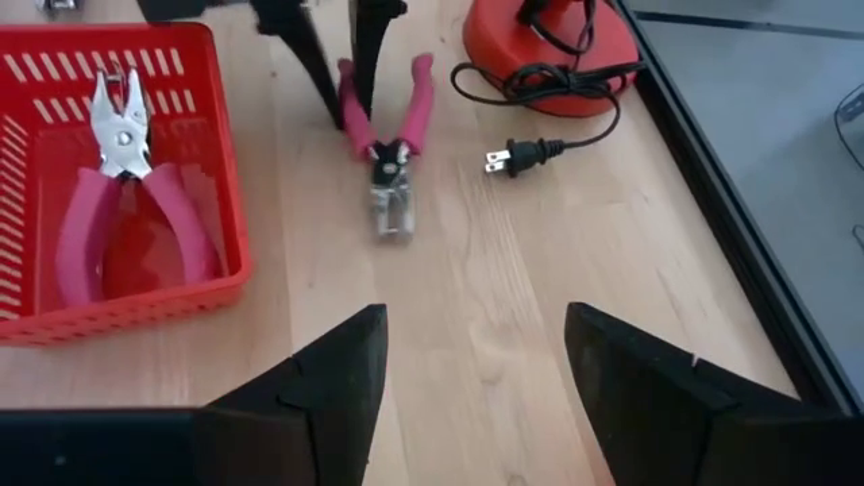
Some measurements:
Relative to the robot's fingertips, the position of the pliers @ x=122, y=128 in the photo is higher.
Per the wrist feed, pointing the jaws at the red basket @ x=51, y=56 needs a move up.
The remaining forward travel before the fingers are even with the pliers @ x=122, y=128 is 0.127 meters.
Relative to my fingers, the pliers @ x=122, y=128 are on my left.
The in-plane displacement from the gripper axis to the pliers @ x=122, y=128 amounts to 0.167 meters left and 0.034 meters up.
